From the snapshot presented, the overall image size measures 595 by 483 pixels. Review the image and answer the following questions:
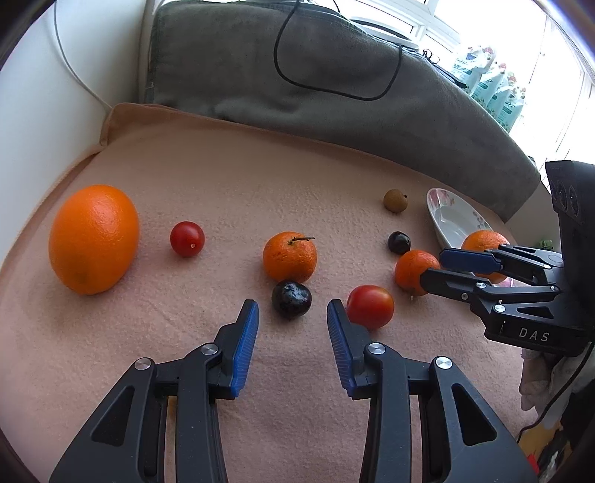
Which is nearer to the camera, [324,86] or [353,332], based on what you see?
[353,332]

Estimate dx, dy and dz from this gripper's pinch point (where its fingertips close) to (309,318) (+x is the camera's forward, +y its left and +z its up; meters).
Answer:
(0.012, -0.011, -0.012)

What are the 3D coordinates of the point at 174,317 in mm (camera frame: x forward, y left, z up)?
(118, 70, -42)

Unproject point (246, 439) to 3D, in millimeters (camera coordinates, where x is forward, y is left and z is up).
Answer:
(85, 24, -99)

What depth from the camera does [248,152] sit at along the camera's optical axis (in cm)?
25.2

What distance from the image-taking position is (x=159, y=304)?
0.120 meters

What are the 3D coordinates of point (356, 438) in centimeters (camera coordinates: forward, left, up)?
(9.4, -3.6, -11.2)

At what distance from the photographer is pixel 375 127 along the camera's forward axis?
261 millimetres

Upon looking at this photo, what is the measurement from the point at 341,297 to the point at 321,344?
0.041 m

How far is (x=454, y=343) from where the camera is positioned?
0.493 ft

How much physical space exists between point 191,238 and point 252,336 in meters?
0.078

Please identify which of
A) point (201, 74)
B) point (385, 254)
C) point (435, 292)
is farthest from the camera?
point (201, 74)

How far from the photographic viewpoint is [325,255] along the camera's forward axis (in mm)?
183

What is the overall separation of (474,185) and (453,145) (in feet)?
0.428

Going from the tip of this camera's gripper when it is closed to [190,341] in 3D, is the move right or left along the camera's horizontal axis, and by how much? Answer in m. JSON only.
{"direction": "left", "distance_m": 0.058}

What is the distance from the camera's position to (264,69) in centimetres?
22.0

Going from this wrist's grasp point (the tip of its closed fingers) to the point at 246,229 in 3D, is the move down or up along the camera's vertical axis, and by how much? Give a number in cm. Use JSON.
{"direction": "up", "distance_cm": 4.9}

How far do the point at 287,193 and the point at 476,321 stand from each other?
9.46 inches

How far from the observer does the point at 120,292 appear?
0.115 meters

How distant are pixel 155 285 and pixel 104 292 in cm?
3.9

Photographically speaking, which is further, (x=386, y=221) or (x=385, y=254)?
(x=386, y=221)

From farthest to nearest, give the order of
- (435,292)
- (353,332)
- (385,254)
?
(385,254) → (435,292) → (353,332)

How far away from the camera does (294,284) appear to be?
0.453ft

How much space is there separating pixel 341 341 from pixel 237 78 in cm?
31.2

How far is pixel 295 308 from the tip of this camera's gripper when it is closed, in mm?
2

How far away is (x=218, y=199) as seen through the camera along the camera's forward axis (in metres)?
0.192

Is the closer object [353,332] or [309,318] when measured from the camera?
[353,332]
